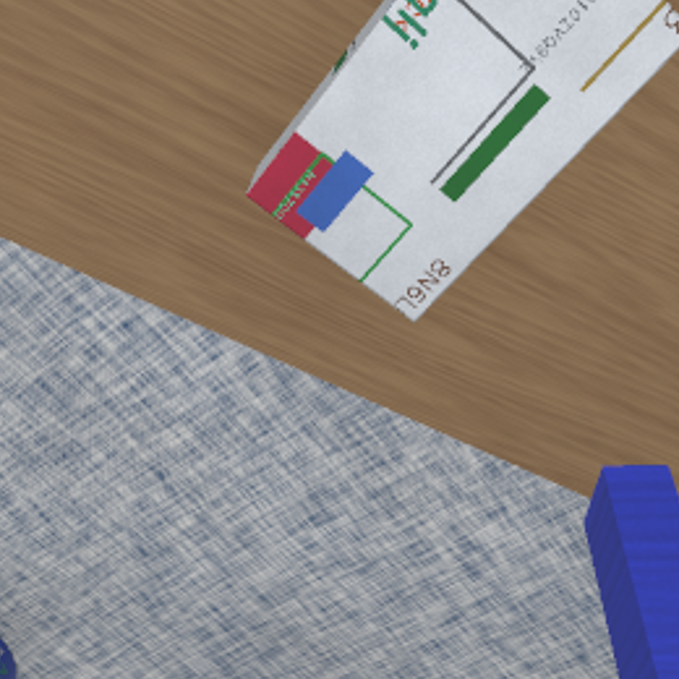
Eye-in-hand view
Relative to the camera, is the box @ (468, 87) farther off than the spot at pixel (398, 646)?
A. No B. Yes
A. No
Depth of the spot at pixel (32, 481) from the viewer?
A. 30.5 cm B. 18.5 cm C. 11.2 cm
A. 30.5 cm
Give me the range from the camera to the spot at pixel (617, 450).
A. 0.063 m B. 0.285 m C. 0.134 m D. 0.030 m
B. 0.285 m
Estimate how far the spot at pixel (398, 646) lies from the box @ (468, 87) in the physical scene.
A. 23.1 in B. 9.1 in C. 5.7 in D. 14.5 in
B. 9.1 in
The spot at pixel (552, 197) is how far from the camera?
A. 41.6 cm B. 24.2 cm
B. 24.2 cm
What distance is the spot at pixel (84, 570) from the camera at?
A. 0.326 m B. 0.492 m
A. 0.326 m
